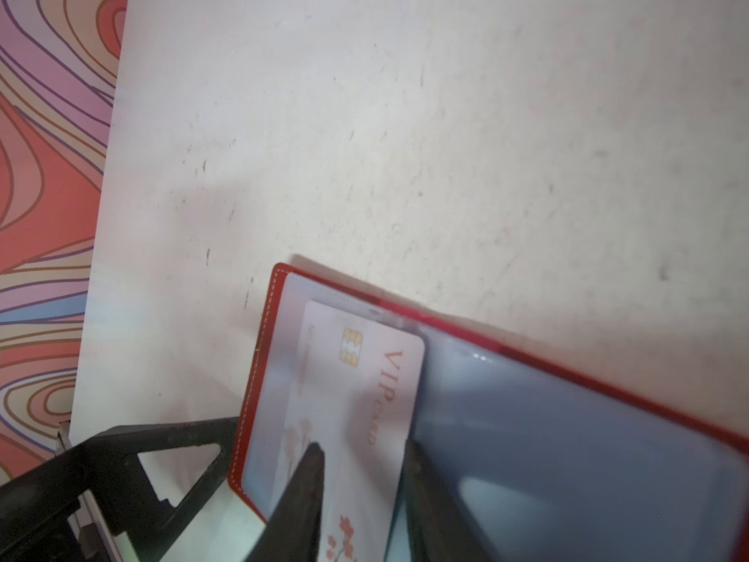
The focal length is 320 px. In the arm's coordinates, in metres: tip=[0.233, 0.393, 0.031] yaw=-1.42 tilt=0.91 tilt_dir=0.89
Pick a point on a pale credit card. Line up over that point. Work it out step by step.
Pale credit card: at (351, 401)
Where the gripper would land: (376, 450)
Offset right in the picture ≈ -0.010 m
Offset up in the picture ≈ 0.014 m
Picture right, in the arm's axes = (cos(yaw), sin(yaw)) = (cos(-1.42), sin(-1.42)) = (0.150, -0.989)
Picture up, in the arm's axes = (-sin(yaw), cos(yaw)) = (0.989, 0.150)
Move = offset right × picture right + offset up × picture up = -0.010 × (0.150, -0.989) + 0.014 × (0.989, 0.150) = (0.012, 0.012) m
New position = tip + move = (0.233, 0.393) + (0.012, 0.012) = (0.245, 0.405) m
Length of the move = √(0.012² + 0.012²) = 0.017 m
Lined up before the move (within 0.02 m)? 0.017 < 0.02, so yes
